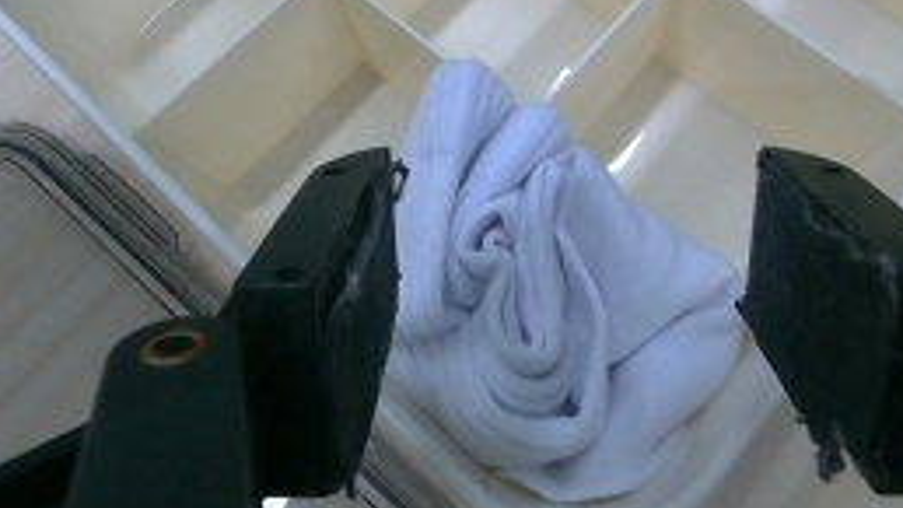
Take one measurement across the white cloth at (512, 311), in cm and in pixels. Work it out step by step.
Actual size ≈ 5.3 cm
Edge pixels: (428, 408), (619, 188)
Size in pixels = sqrt((619 - 428)^2 + (408 - 188)^2) = 291 px
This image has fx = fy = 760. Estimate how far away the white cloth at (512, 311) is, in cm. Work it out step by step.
Depth = focal length * actual size / size in pixels = 760 * 5.3 / 291 = 13.8 cm
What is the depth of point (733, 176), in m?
0.210
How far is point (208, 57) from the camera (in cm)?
22.6
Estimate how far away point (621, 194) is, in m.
0.143
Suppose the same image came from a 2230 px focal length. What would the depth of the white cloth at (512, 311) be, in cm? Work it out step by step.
Depth = focal length * actual size / size in pixels = 2230 * 5.3 / 291 = 40.6 cm
